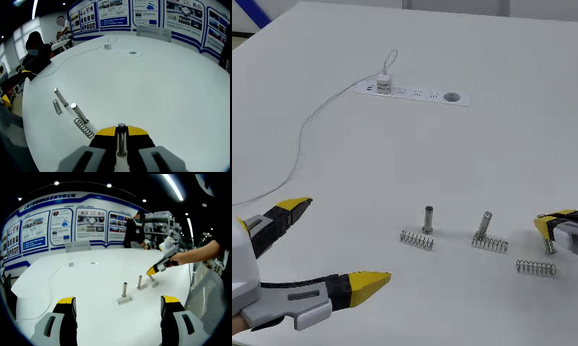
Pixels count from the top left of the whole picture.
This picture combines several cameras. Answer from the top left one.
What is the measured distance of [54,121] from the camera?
16.6 cm

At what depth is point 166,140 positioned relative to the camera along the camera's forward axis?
0.374 ft

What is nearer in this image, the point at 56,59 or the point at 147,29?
the point at 56,59

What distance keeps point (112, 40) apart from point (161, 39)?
576 mm

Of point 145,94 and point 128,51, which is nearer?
point 145,94

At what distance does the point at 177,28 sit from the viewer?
3.734 ft

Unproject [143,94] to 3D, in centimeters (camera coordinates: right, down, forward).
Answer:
(7.2, 2.1, 20.9)

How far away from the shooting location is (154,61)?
33.7 centimetres

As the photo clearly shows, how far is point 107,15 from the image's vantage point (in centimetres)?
191.0

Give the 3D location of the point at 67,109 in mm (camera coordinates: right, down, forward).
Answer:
(-126, 60, 194)

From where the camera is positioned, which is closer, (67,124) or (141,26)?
(67,124)

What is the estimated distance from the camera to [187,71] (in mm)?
269

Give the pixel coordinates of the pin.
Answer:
(121, 140)

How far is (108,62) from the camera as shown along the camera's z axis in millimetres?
362

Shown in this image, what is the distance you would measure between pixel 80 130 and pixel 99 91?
0.114 meters

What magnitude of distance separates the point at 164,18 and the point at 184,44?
73.6cm

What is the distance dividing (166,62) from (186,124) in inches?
11.21

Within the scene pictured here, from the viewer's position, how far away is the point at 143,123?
15.2cm
